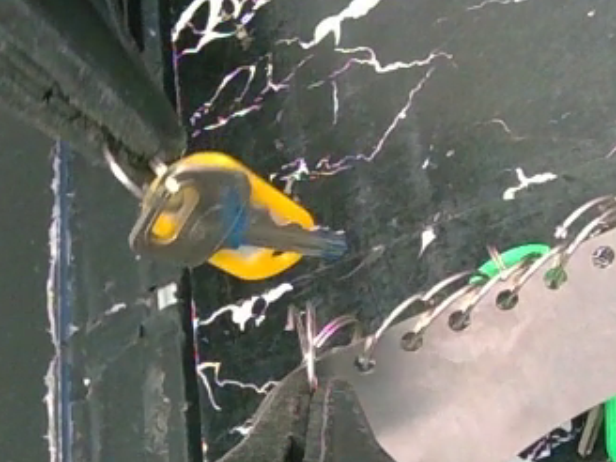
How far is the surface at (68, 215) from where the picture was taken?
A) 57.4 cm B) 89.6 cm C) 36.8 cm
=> C) 36.8 cm
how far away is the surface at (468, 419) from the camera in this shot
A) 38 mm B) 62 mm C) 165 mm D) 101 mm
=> C) 165 mm
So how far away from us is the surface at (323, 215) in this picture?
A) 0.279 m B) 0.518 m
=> A) 0.279 m
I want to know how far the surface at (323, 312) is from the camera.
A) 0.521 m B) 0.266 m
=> B) 0.266 m
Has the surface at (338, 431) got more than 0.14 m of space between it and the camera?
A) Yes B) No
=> B) No
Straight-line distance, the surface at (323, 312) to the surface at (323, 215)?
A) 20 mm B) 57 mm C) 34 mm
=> C) 34 mm
